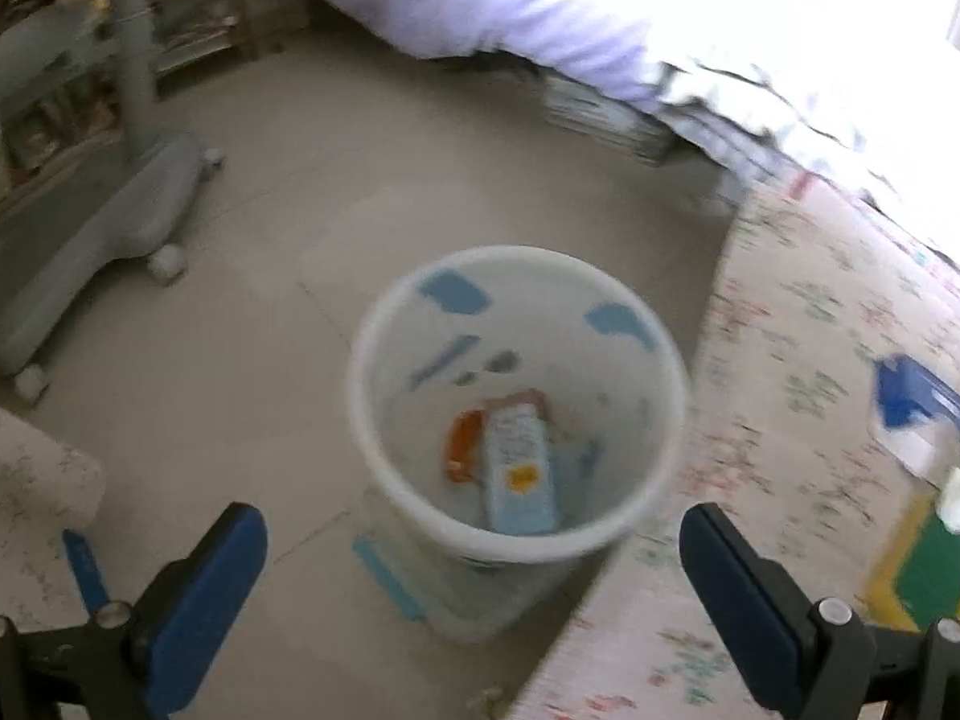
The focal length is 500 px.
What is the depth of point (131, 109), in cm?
61.9
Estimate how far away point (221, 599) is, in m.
0.08
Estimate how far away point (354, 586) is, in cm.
47.5
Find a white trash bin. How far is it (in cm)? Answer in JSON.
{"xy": [476, 327], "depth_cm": 35.8}
